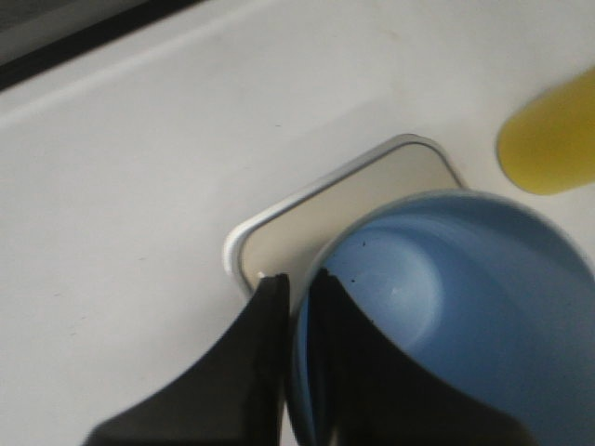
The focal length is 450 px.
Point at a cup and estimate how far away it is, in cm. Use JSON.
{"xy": [447, 308], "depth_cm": 18.3}
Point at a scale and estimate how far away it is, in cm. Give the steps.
Location: (353, 201)
Opposite edges: (241, 284), (436, 144)
Apparent size = sqrt((436 - 241)^2 + (284 - 144)^2) = 240 px
Real size: about 13.9 cm
Distance = focal length * real size / apparent size = 450 * 13.9 / 240 = 26.1 cm
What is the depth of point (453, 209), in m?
0.17
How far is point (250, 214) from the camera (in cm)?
28.6
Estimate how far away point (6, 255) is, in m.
0.27
